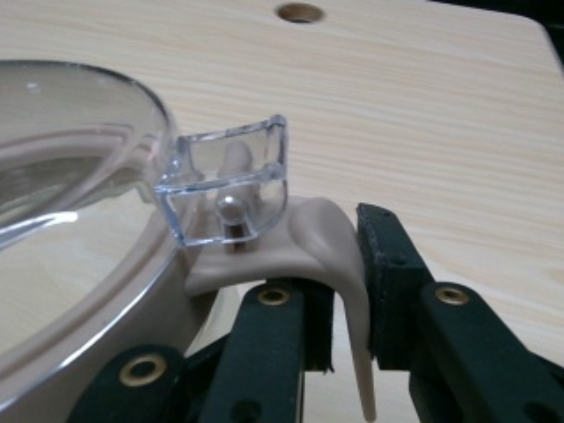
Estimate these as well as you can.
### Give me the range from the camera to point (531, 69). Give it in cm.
about 32.8 cm

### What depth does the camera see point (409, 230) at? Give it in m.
about 0.209 m

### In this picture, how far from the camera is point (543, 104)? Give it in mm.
about 292 mm

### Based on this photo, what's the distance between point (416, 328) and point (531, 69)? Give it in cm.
about 35.8 cm

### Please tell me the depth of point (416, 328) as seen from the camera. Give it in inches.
about 2.8 in

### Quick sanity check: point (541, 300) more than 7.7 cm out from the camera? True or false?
true

